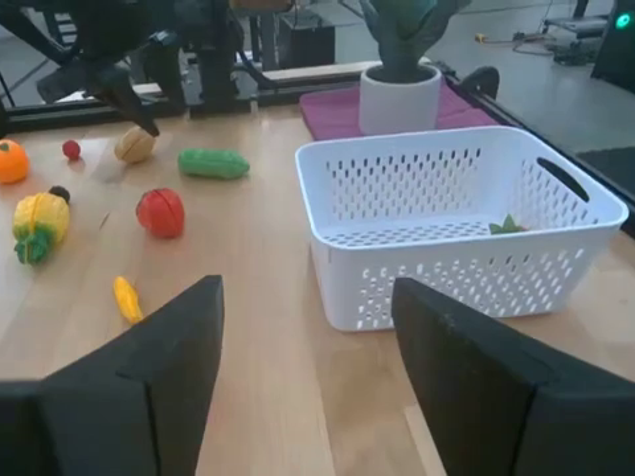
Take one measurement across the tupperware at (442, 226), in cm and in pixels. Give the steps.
Actual size ~ 19.3 cm
Edge pixels: (310, 239), (629, 208)
Size in pixels = sqrt((629 - 310)**2 + (239 - 208)**2) = 321 px
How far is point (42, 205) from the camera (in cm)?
41.3
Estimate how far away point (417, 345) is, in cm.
9.4
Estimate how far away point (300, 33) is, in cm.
229.4
